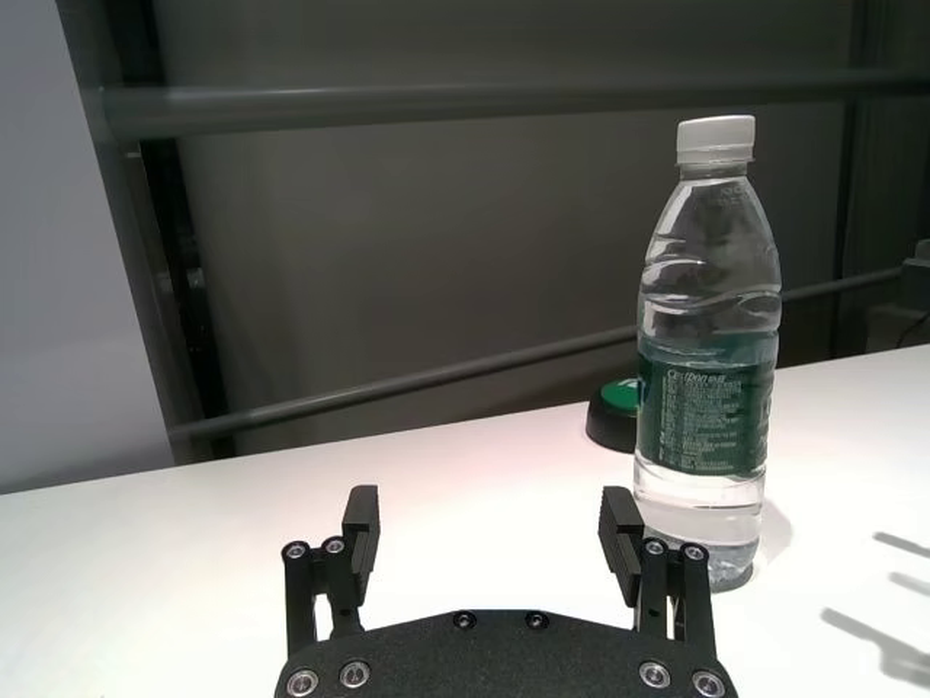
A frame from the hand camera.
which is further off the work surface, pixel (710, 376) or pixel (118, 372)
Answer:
pixel (710, 376)
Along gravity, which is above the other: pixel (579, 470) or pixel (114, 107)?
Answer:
pixel (114, 107)
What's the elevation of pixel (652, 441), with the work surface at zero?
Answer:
7.9 cm
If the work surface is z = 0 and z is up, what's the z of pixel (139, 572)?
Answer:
0.0 cm
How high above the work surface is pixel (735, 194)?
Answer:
19.3 cm
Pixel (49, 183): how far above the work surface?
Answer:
22.9 cm
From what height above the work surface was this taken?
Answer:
20.9 cm
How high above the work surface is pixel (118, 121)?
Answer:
28.7 cm
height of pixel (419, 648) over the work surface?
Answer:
13.1 cm
